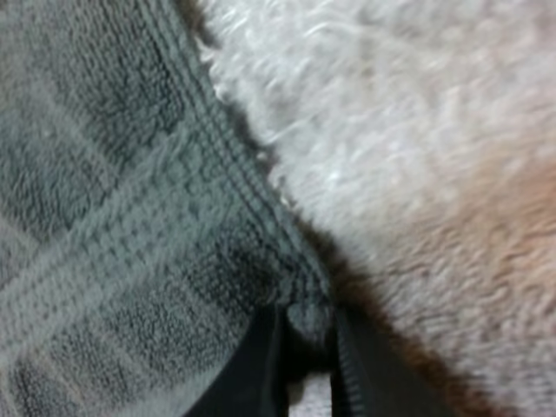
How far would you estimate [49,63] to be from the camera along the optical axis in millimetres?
146

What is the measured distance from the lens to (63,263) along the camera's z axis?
0.555 ft

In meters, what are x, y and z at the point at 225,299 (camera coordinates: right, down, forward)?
(-0.016, 0.022, 0.143)

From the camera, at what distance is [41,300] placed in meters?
0.18

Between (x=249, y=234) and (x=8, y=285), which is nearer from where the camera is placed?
(x=249, y=234)

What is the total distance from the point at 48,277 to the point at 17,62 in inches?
2.68

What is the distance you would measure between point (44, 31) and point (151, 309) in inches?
3.24

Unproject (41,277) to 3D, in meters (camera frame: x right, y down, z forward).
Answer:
(-0.080, 0.020, 0.177)

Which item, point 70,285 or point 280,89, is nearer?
point 280,89

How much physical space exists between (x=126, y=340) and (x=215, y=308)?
0.132ft

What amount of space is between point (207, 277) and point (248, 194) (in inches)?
1.14

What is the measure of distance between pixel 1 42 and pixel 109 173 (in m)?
0.05

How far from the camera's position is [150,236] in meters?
0.15

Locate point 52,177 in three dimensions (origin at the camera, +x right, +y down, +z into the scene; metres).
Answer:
(-0.070, -0.012, 0.161)

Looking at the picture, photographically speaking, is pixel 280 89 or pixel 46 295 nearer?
pixel 280 89

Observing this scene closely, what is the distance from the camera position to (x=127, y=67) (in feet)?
0.44

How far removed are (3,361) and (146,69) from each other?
137 millimetres

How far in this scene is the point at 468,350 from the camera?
0.303 feet

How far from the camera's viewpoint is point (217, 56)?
0.12 meters

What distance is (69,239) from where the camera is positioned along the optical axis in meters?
0.17

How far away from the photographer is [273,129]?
0.12m
